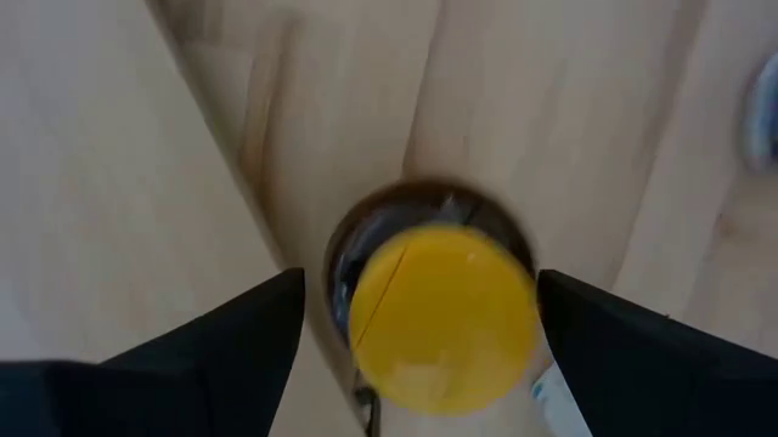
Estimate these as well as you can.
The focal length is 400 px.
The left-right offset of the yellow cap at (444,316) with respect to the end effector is 0.003 m right.
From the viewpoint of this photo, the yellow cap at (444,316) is 0.096 m away.
